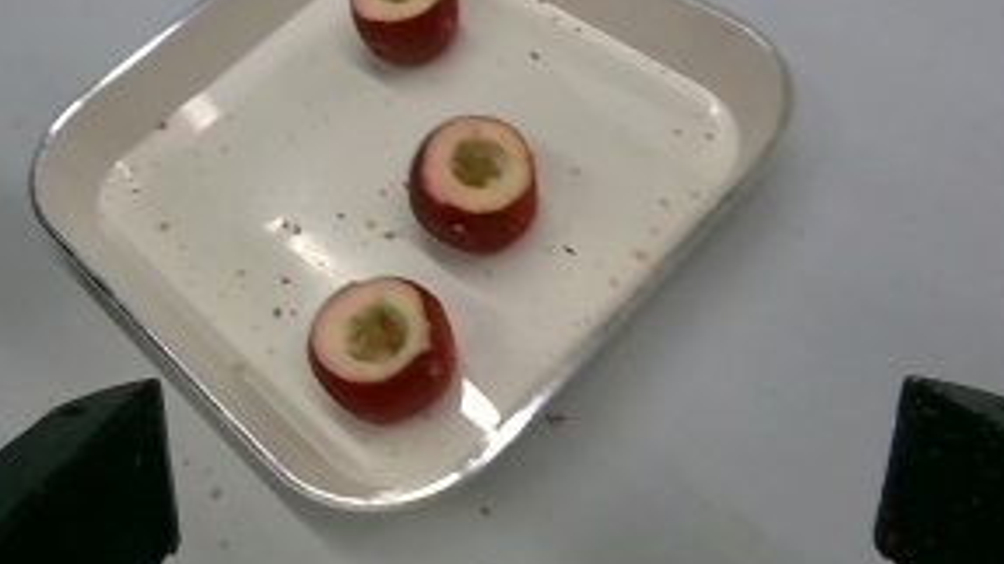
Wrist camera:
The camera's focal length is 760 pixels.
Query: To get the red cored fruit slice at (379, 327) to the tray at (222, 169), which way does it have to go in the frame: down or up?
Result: up
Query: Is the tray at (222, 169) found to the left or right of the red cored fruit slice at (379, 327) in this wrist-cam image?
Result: left
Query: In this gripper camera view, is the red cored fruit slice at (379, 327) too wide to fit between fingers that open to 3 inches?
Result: no
